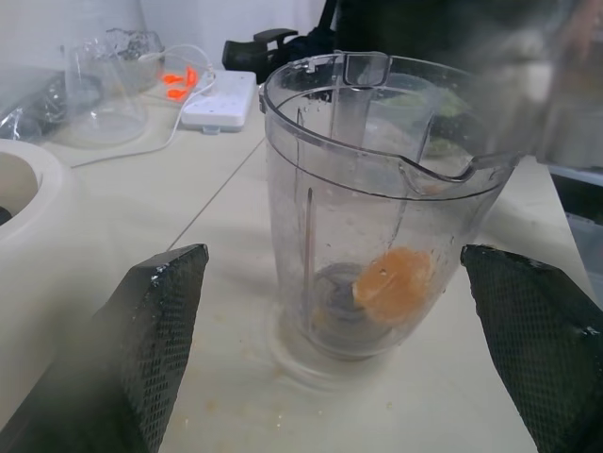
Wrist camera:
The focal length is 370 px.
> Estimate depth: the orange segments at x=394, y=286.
19.4 cm
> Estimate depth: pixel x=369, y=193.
14.2 cm
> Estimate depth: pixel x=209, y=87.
56.2 cm
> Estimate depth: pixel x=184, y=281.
8.1 cm
